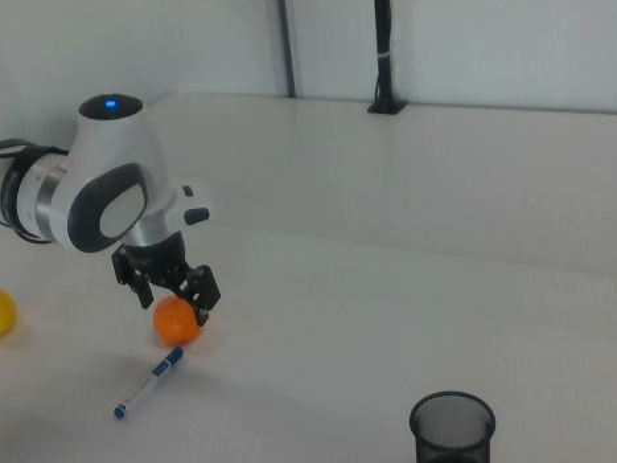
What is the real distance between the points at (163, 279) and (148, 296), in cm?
10.0
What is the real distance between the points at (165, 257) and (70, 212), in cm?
19.2
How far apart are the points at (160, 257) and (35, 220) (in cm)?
18.5
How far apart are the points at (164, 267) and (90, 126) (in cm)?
22.4
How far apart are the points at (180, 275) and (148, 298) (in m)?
0.118
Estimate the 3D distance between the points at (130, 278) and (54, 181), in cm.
28.5
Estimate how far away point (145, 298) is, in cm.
112.8
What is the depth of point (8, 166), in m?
0.874
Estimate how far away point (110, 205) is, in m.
0.850
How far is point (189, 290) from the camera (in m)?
1.061
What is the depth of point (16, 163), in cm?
87.4
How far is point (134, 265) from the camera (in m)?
1.019
